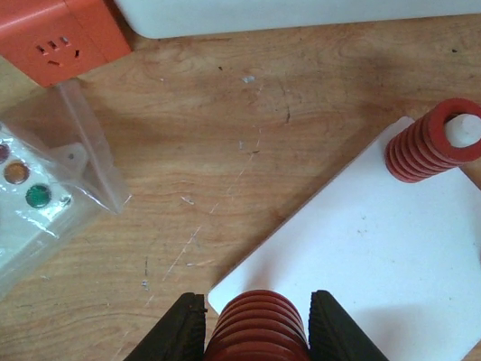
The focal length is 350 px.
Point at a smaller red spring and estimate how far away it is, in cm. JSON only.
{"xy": [439, 140], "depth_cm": 15.3}
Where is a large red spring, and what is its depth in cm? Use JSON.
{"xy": [258, 347], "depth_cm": 7.6}
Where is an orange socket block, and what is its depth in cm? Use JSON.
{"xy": [46, 17], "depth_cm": 16.6}
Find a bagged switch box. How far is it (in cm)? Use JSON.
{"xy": [23, 208], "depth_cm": 16.9}
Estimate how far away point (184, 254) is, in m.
0.207
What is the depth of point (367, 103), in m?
0.226
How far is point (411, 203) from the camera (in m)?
0.202
